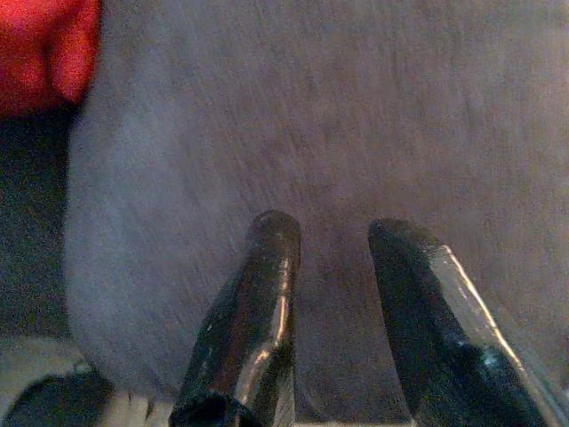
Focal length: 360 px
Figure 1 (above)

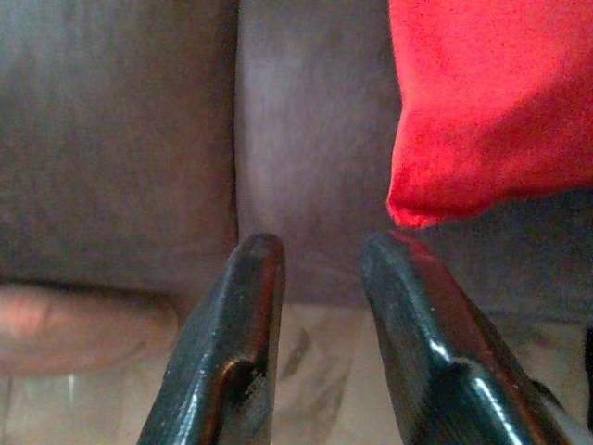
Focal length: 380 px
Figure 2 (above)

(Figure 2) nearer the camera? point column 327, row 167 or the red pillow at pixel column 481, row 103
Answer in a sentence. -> Looking at point column 327, row 167 and the red pillow at pixel column 481, row 103, what sits nearer the lens is the red pillow at pixel column 481, row 103.
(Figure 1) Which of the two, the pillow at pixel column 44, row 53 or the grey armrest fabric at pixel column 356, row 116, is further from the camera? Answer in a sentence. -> Of the pair the pillow at pixel column 44, row 53 and the grey armrest fabric at pixel column 356, row 116, the one farther out is the pillow.
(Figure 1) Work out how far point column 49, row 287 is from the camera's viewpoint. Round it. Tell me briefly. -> Point column 49, row 287 sits 0.20m from the camera.
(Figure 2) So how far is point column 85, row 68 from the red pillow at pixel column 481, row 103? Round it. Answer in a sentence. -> Measured in 3D, the distance from point column 85, row 68 to the red pillow at pixel column 481, row 103 is 0.26m.
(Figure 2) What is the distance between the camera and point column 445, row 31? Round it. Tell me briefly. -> From the lens, point column 445, row 31 is about 0.17m away.
